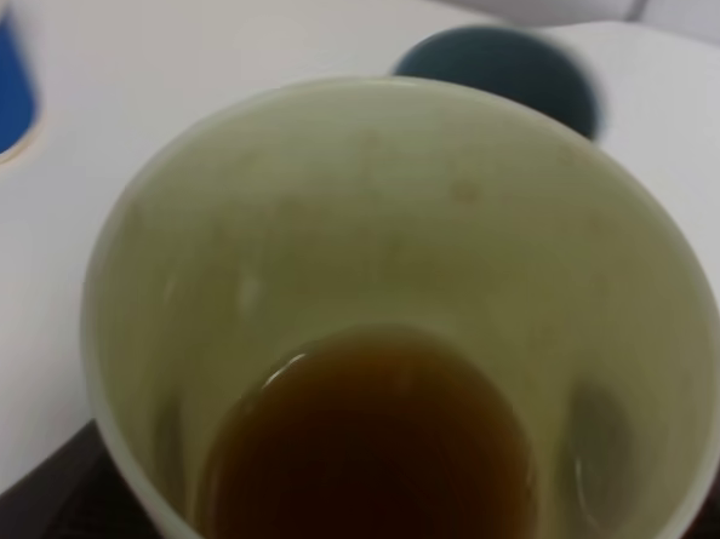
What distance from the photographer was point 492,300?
0.455 ft

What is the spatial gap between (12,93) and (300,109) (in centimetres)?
26.5

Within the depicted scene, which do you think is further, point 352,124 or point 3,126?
point 3,126

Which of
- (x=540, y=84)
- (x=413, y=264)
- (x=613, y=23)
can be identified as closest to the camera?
(x=413, y=264)

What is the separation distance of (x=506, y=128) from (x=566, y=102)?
194 mm

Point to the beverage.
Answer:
(370, 446)

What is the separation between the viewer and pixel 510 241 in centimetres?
12.8

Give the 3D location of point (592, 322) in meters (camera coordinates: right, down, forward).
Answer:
(0.037, 0.009, 0.119)

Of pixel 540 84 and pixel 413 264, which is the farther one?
pixel 540 84

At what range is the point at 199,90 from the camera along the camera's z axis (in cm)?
38.4

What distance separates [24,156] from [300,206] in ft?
0.920

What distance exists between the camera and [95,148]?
1.189 feet

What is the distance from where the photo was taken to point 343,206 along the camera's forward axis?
0.130 metres

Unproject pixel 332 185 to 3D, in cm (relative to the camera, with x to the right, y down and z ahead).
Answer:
(-0.5, -1.4, 12.7)

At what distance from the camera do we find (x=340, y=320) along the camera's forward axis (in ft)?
0.506

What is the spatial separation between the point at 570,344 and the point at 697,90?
30.6 cm

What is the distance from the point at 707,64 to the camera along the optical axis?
391mm

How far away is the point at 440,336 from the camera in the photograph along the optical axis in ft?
0.500
